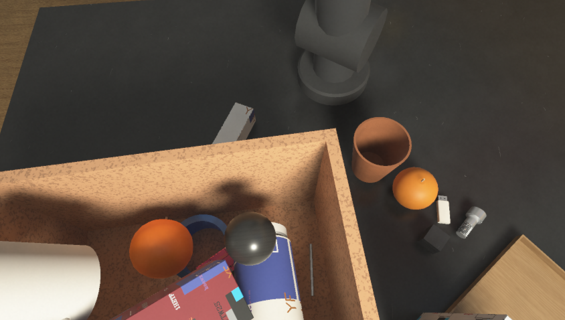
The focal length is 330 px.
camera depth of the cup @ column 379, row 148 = 57.3cm
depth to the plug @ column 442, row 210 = 54.0cm
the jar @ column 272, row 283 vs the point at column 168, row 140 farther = The point at column 168, row 140
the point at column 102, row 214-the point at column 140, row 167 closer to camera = The point at column 140, row 167
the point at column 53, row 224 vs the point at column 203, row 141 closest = The point at column 53, row 224
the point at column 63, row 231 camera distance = 48.3cm
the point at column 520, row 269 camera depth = 50.6cm
